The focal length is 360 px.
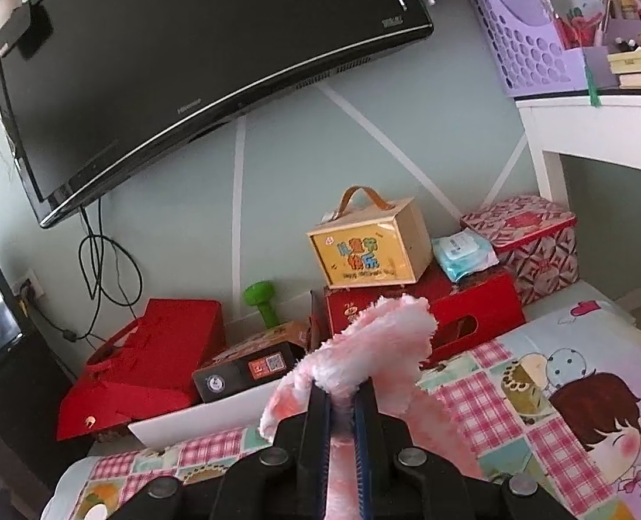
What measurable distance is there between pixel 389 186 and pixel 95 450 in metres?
1.012

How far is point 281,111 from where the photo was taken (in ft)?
2.317

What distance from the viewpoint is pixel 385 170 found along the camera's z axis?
2.446ft

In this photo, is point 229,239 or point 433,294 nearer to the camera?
point 433,294

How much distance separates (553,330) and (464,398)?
16.7 cm

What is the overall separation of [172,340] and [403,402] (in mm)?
655

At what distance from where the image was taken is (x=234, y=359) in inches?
21.97

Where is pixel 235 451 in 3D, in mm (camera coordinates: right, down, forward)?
(-129, 280, 466)

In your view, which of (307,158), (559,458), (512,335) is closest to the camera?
(559,458)

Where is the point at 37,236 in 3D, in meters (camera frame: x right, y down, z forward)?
(-0.803, -0.087, 0.784)

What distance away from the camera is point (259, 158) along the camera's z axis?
73.9 centimetres

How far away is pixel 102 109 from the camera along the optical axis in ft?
1.818

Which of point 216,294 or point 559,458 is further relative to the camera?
point 216,294

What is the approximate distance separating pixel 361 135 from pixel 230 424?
616mm

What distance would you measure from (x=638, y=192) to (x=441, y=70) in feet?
2.232

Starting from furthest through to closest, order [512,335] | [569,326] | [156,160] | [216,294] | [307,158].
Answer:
[216,294]
[307,158]
[156,160]
[512,335]
[569,326]

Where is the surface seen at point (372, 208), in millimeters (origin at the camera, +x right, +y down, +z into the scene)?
(99, -98, 677)

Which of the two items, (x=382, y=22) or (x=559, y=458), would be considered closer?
(x=559, y=458)

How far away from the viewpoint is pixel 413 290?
62.6cm

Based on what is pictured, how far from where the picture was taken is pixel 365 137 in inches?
28.46

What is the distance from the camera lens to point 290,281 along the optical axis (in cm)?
82.7

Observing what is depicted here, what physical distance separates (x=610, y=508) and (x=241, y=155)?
0.827 meters

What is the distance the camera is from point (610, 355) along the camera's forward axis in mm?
324
